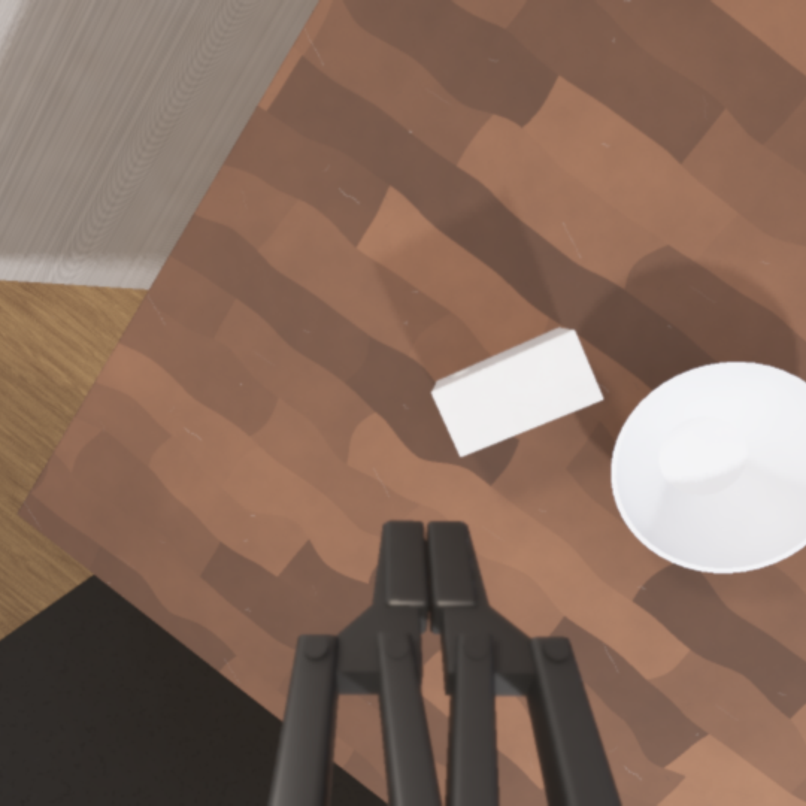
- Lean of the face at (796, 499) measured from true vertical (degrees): 47
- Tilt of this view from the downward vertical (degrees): 12
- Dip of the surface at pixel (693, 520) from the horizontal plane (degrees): 40
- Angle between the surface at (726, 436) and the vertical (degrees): 90
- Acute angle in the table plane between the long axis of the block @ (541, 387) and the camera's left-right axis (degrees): 25
